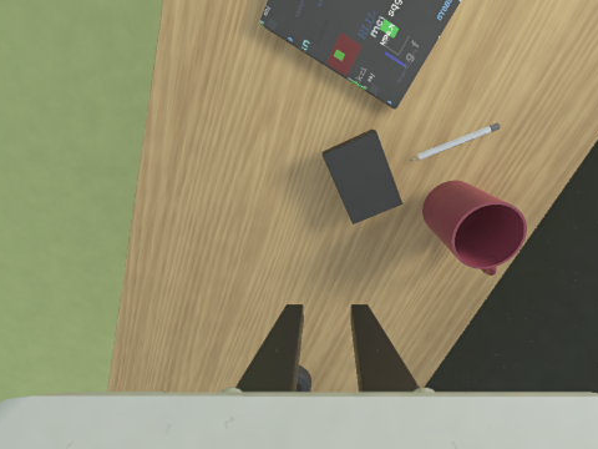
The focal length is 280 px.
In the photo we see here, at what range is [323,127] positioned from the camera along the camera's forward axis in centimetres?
37.6

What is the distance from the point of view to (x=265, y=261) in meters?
0.457

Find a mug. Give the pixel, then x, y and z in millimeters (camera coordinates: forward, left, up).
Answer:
[480,231], at (371, -253, -10)

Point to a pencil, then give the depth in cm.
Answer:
[456,141], 35.6 cm

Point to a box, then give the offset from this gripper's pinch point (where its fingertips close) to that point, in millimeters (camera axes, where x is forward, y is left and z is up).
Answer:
(363, 176), offset (251, -73, 94)

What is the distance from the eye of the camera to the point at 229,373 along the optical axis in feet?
1.810

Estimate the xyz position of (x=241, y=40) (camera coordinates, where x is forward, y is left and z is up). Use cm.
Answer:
(35.0, 6.7, 22.0)

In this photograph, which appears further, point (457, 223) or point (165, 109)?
point (165, 109)

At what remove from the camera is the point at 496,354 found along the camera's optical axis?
64.8 centimetres

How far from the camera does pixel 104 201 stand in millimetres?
1272

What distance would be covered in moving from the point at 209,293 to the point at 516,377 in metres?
0.668

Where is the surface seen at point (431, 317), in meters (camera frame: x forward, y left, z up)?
(0.469, -0.231, -0.160)

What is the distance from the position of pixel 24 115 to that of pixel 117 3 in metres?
0.561

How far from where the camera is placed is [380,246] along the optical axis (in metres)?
0.430

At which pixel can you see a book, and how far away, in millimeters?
[364,38], 322 millimeters

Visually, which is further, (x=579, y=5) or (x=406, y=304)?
(x=406, y=304)

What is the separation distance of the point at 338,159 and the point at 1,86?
56.24 inches

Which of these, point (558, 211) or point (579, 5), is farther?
point (558, 211)

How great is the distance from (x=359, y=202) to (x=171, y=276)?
326 mm

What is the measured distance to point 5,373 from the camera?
5.582 ft

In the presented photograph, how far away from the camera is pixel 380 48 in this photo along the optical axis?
1.061 feet
